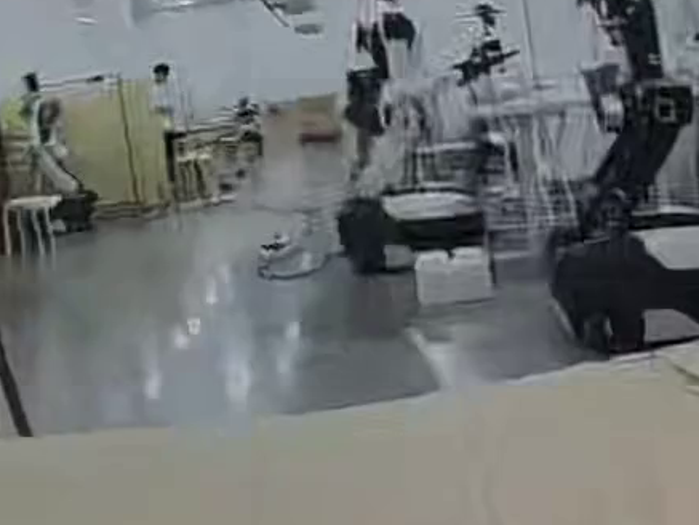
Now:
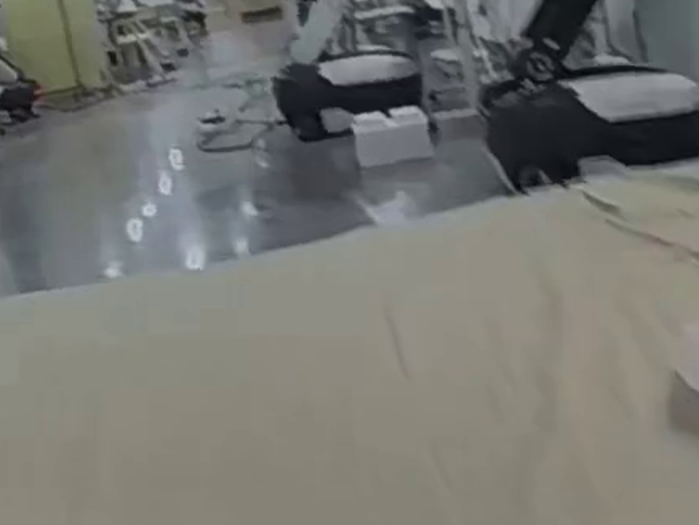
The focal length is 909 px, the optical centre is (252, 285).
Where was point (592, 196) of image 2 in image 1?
[682, 367]
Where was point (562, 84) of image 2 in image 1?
[630, 233]
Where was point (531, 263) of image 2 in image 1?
[629, 442]
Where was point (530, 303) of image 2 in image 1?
[626, 481]
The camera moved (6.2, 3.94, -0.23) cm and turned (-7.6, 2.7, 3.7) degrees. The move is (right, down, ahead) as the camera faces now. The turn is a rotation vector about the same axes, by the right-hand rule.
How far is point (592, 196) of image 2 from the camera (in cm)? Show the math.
Match in image 1: (682, 367)
Lens distortion: too large to triangulate
Estimated depth: about 114.7 cm
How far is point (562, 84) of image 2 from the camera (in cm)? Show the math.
Match in image 1: (630, 233)
Lens distortion: too large to triangulate
Estimated depth: about 266.9 cm
